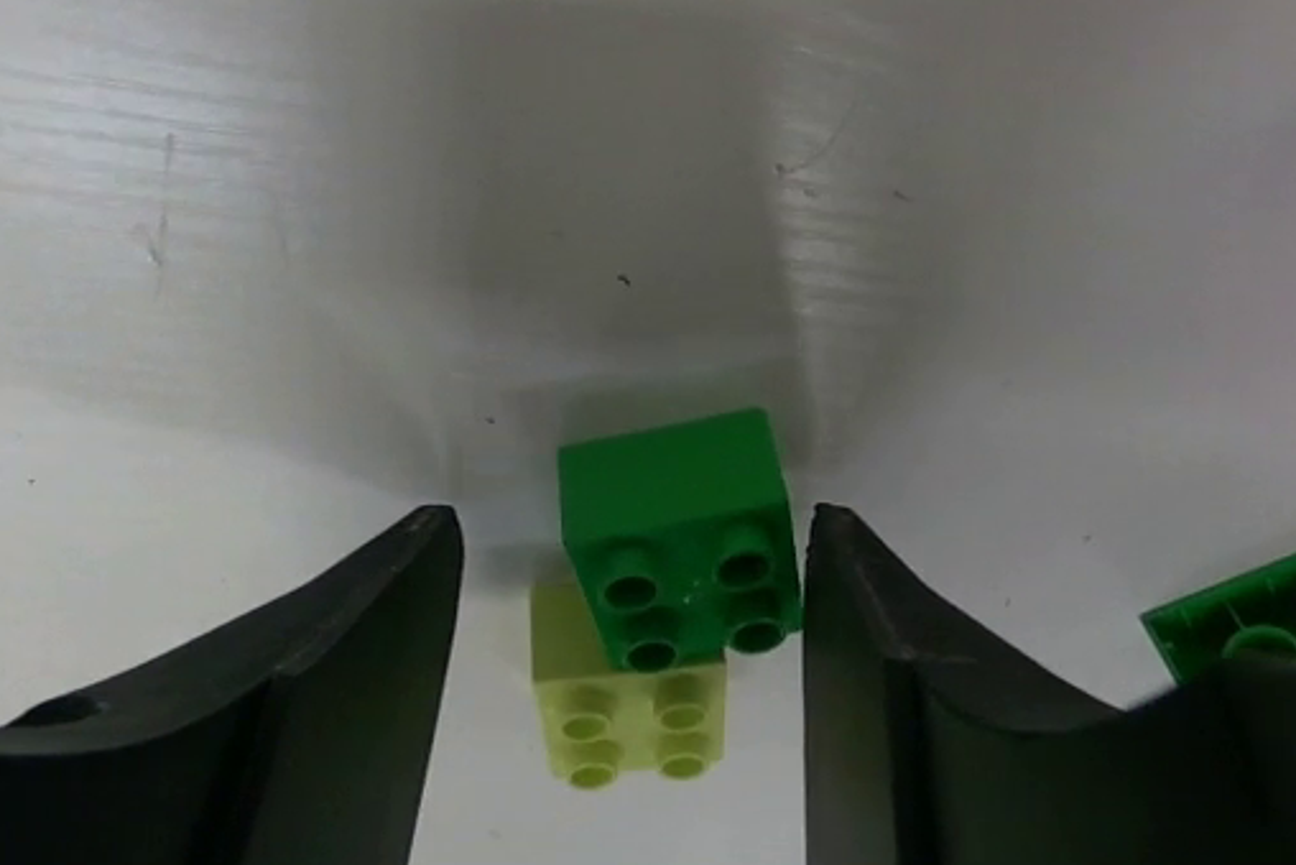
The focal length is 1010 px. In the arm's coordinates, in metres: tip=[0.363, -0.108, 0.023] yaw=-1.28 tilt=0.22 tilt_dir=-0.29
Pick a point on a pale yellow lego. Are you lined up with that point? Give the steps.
Pale yellow lego: at (613, 725)
Going straight down, the gripper lands at: (597, 534)
Gap right in the picture: about 0.001 m
Gap up in the picture: about -0.036 m
Picture right, in the arm's axes = (cos(yaw), sin(yaw)) = (cos(-1.28), sin(-1.28)) = (0.287, -0.958)
Picture up, in the arm's axes = (-sin(yaw), cos(yaw)) = (0.958, 0.287)
Move = gap right * picture right + gap up * picture up = 0.001 * (0.287, -0.958) + (-0.036) * (0.958, 0.287) = (-0.034, -0.011) m
Goal = tip + move = (0.363, -0.108) + (-0.034, -0.011) = (0.329, -0.119) m
Distance to move = sqrt((-0.034)^2 + (-0.011)^2) = 0.036 m
Lined up (within 0.02 m)? 0.036 >= 0.02, so no
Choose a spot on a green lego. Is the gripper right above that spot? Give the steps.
Green lego: at (674, 514)
Going straight down, the gripper lands at: (597, 534)
Gap right in the picture: about 0.010 m
Gap up in the picture: about 0.013 m
Picture right, in the arm's axes = (cos(yaw), sin(yaw)) = (cos(-1.28), sin(-1.28)) = (0.287, -0.958)
Picture up, in the arm's axes = (-sin(yaw), cos(yaw)) = (0.958, 0.287)
Move = gap right * picture right + gap up * picture up = 0.010 * (0.287, -0.958) + 0.013 * (0.958, 0.287) = (0.015, -0.006) m
Goal = tip + move = (0.363, -0.108) + (0.015, -0.006) = (0.378, -0.114) m
Distance to move = sqrt(0.015^2 + (-0.006)^2) = 0.016 m
Lined up (within 0.02 m)? 0.016 < 0.02, so yes
